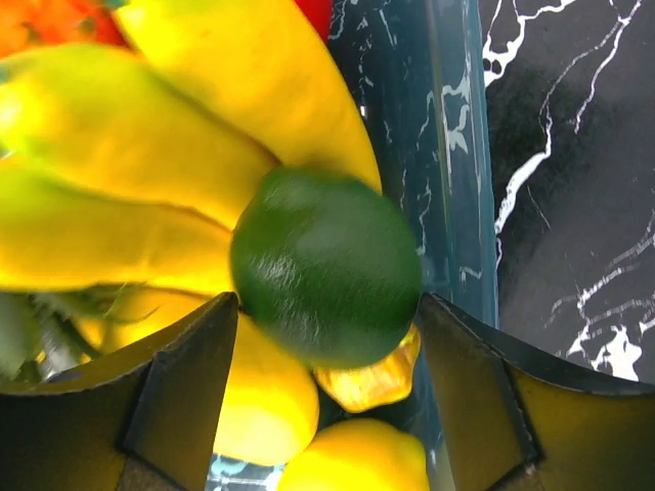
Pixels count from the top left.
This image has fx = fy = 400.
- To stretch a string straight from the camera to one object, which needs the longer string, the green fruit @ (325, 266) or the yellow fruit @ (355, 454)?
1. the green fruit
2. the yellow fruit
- 2
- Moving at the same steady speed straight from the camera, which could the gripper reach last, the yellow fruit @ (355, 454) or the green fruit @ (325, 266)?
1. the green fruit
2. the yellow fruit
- 2
